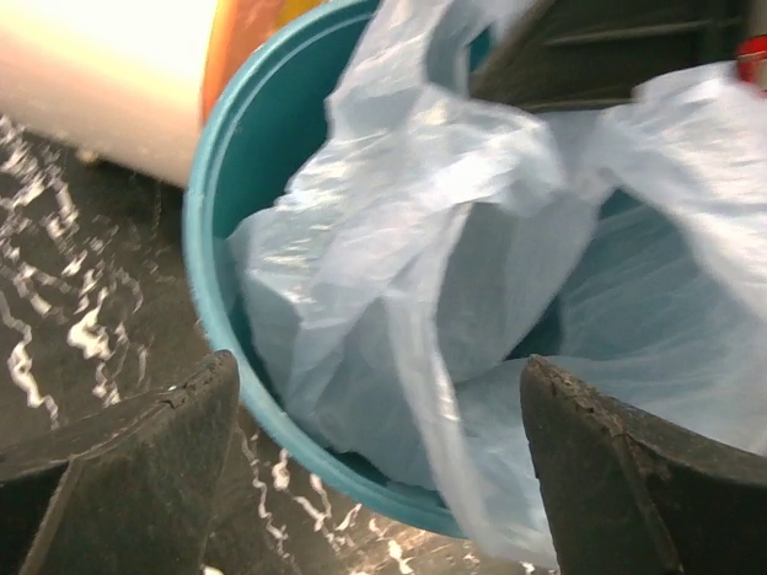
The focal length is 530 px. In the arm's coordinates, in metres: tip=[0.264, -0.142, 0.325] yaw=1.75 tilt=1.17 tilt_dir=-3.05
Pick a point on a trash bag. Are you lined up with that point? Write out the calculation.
Trash bag: pixel (419, 279)
Where the gripper would land if lowered vertically: (354, 382)
Offset right in the image ≈ 0.012 m
Offset up in the image ≈ 0.024 m
Image right, in the arm's axes = (cos(yaw), sin(yaw)) = (cos(1.75), sin(1.75)) = (-0.178, 0.984)
Image up, in the arm's axes = (-sin(yaw), cos(yaw)) = (-0.984, -0.178)
Move = offset right × image right + offset up × image up = 0.012 × (-0.178, 0.984) + 0.024 × (-0.984, -0.178) = (-0.026, 0.008) m
Target = tip + move = (0.264, -0.142) + (-0.026, 0.008) = (0.238, -0.134) m
Distance to move = √((-0.026)² + 0.008²) = 0.027 m
Lined up (within 0.02 m)? 0.027 ≥ 0.02, so no
